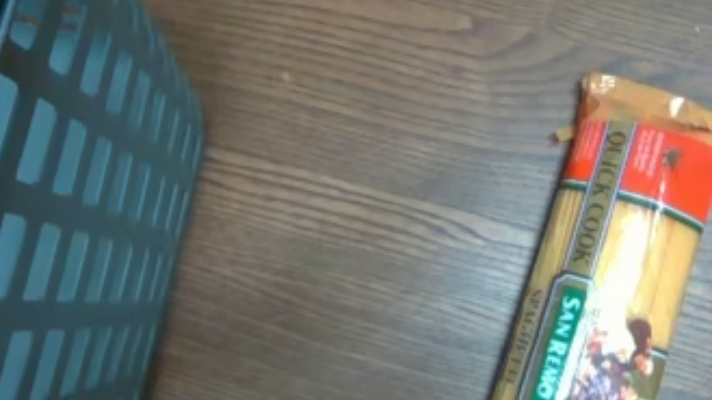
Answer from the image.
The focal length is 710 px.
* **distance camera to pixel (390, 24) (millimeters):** 446
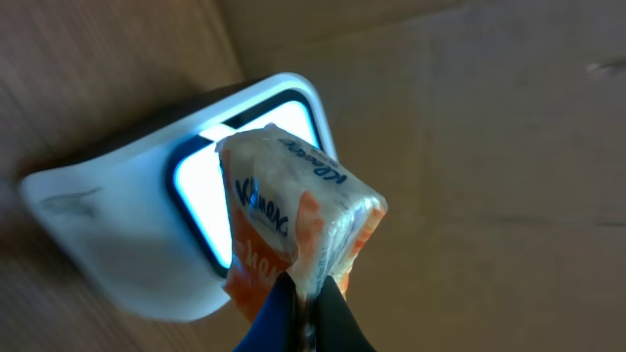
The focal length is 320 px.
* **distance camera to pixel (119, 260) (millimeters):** 125
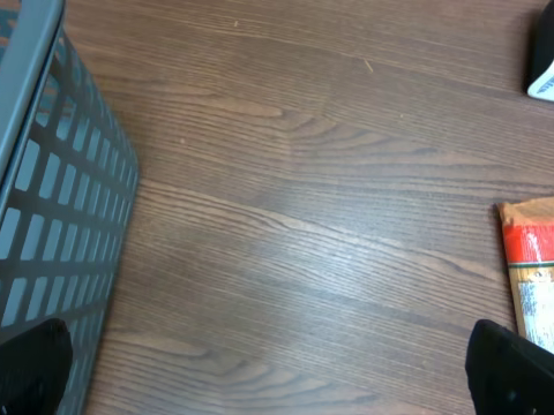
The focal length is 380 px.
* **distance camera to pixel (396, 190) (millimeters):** 434
